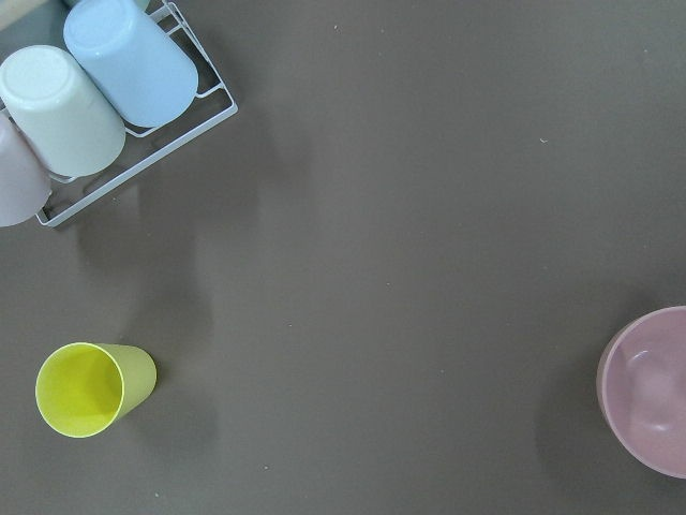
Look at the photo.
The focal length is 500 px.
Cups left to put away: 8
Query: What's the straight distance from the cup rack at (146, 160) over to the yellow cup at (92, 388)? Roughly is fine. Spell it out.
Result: Twenty-two centimetres.
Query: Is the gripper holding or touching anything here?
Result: Nothing that can be seen
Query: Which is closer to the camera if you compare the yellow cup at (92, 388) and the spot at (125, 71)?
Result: The spot at (125, 71).
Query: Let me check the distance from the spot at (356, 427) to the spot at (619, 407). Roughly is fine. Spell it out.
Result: Twenty-three centimetres.
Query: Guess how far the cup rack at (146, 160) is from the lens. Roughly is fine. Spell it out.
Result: Forty-eight centimetres.
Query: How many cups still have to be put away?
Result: There are 8 cups left to put away.
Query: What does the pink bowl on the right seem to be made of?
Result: It seems to be made of smooth, slightly shiny plastic.
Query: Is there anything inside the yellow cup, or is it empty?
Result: The yellow cup looks empty.
